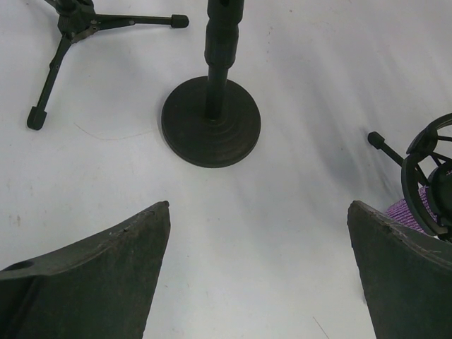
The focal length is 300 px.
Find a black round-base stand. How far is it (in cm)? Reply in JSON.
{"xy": [212, 143], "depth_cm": 32.5}
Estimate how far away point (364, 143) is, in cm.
38.2
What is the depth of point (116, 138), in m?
0.32
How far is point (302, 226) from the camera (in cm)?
32.9
